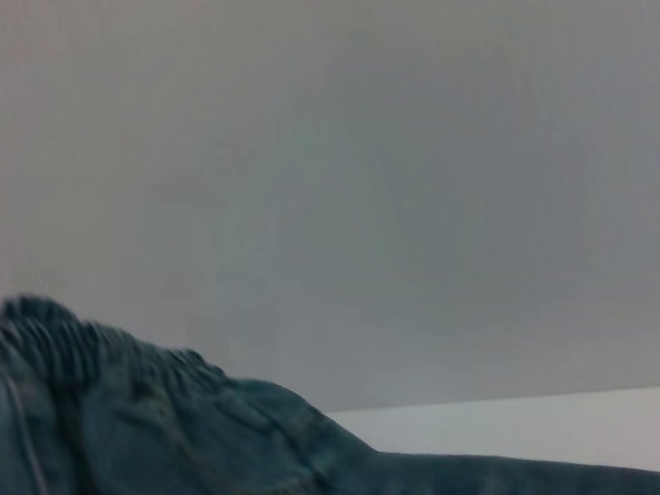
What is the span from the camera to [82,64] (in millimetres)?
445

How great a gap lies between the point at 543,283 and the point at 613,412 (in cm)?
8.6

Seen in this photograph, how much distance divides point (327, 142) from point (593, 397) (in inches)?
9.03

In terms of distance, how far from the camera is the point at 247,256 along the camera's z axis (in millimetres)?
475

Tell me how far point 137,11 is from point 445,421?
325mm

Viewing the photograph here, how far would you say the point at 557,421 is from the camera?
0.42 metres

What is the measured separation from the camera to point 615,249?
389 millimetres

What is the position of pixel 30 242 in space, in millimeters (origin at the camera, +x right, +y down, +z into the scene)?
(-226, -3, 531)

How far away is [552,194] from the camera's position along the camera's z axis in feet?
1.27

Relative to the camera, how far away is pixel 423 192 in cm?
41.5

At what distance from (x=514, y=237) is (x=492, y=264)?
0.94 inches

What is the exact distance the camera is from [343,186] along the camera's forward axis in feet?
1.41

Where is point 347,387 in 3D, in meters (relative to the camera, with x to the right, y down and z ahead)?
(0.013, 0.104, 0.510)

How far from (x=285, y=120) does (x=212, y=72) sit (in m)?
0.05

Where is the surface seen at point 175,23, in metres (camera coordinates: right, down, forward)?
(-0.091, -0.132, 0.413)

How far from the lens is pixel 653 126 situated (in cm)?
35.2

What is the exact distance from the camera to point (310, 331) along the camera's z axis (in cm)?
49.3

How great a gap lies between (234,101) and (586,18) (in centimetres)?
20.5
